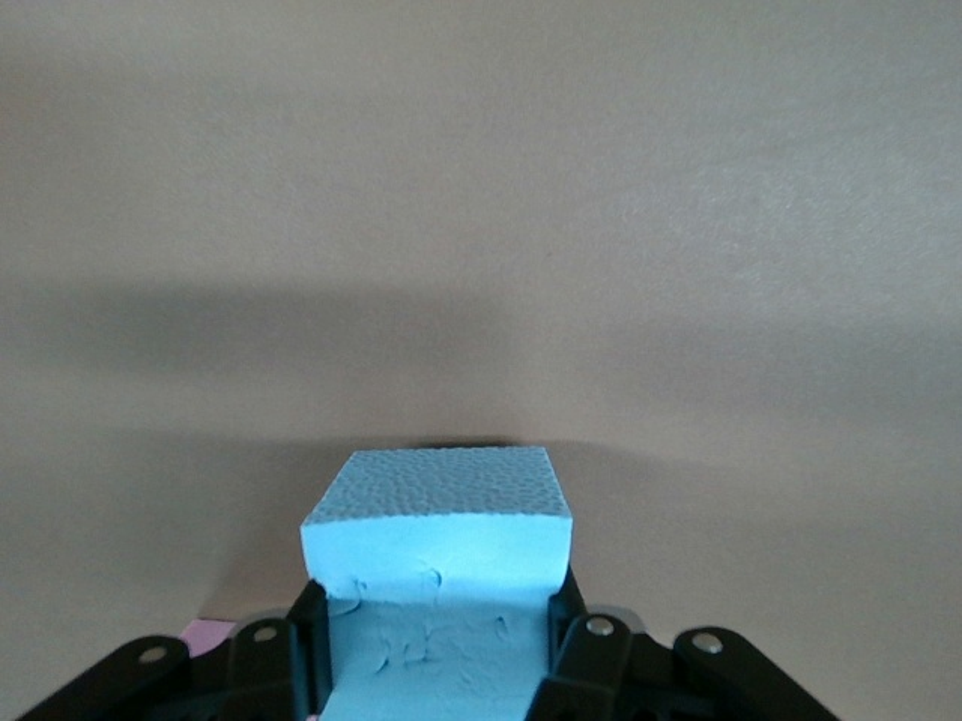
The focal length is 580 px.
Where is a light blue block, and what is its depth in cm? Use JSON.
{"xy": [439, 549], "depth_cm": 12.4}
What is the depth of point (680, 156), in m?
0.19
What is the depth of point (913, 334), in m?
0.19
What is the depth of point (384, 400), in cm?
20.3
